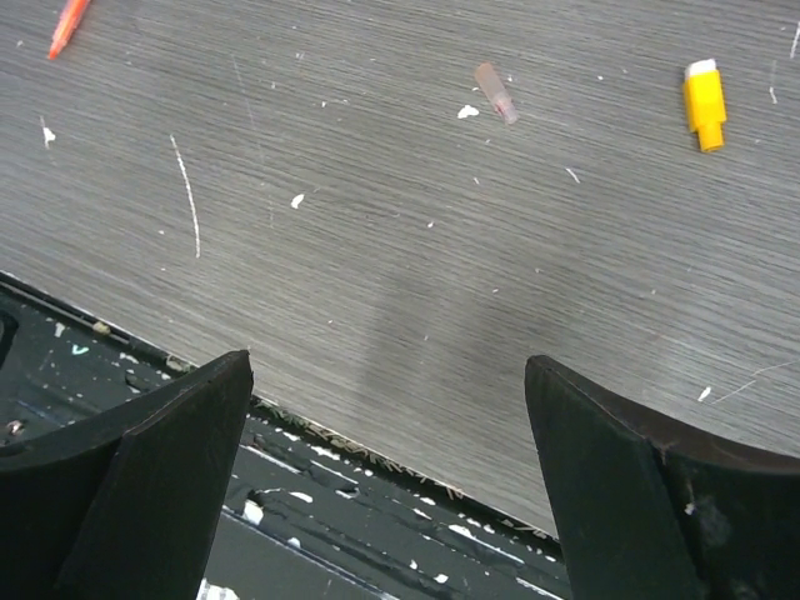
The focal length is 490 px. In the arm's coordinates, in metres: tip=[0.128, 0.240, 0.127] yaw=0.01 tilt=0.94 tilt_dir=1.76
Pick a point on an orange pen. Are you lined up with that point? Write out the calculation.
Orange pen: pixel (68, 25)
Spot straight below the gripper: (443, 349)
Error right in the image ≈ -0.244 m
Error up in the image ≈ 0.210 m
Image right, in the arm's axes = (cos(yaw), sin(yaw)) = (cos(0.01), sin(0.01)) = (1.000, 0.010)
Image up, in the arm's axes = (-sin(yaw), cos(yaw)) = (-0.010, 1.000)
Move = error right × image right + error up × image up = -0.244 × (1.000, 0.010) + 0.210 × (-0.010, 1.000) = (-0.246, 0.208) m
Target = tip + move = (0.128, 0.240) + (-0.246, 0.208) = (-0.118, 0.448) m
Length of the move = √((-0.246)² + 0.208²) = 0.322 m
Lined up (within 0.02 m)? 0.322 ≥ 0.02, so no
